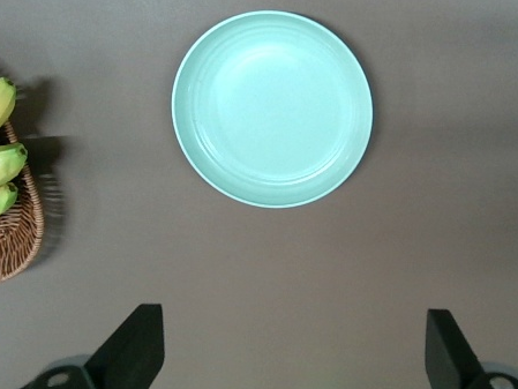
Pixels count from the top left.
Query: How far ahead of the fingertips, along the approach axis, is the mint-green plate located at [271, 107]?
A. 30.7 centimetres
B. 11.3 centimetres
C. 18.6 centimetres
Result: A
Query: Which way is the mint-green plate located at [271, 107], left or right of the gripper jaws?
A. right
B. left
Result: B
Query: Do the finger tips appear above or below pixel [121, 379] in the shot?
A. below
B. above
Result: B
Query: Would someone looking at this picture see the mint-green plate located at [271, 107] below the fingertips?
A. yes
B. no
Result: B
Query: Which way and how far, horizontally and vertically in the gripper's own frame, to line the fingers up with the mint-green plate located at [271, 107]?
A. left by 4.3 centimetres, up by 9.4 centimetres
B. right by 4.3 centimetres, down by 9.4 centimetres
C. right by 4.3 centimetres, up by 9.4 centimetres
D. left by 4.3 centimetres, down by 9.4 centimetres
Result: A
